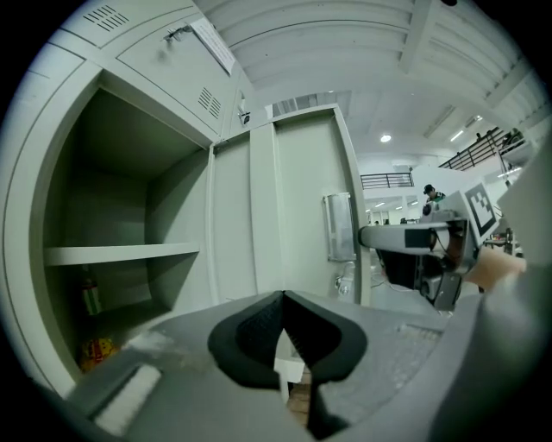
The door seen at (301,207) — depth? Use a full sentence. Answer "not visible" if you can't see it. Relative to the camera, the door seen at (301,207) sits at a depth of 0.170 m.
Compare the depth of the spot at (297,298) and the spot at (277,217). Which is farther? Use a full sentence. Of the spot at (297,298) and the spot at (277,217), the more distant from the viewpoint is the spot at (277,217).
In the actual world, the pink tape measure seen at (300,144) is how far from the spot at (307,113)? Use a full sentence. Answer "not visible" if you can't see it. not visible
